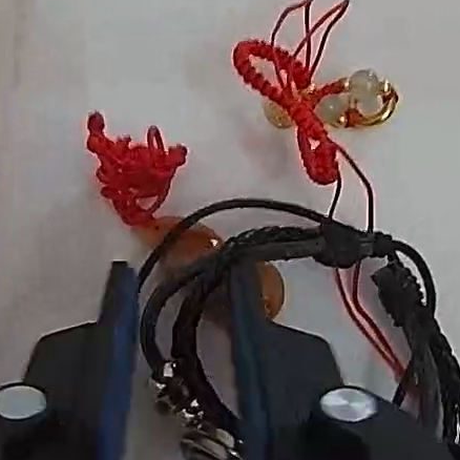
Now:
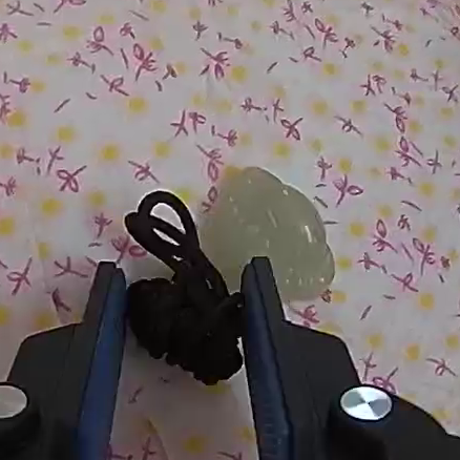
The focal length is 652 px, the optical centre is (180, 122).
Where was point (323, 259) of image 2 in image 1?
out of view
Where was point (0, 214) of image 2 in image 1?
out of view
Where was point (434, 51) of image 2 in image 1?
out of view
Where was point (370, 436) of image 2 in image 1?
on the gripper
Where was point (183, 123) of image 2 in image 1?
out of view
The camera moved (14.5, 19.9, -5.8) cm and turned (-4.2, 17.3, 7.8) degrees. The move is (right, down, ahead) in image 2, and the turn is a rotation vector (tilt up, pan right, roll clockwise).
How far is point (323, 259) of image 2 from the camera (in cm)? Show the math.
Match in image 1: out of view, so can't triangulate
Estimated depth ≈ 14.0 cm
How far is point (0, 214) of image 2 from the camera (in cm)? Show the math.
Match in image 1: out of view, so can't triangulate
Estimated depth ≈ 13.3 cm
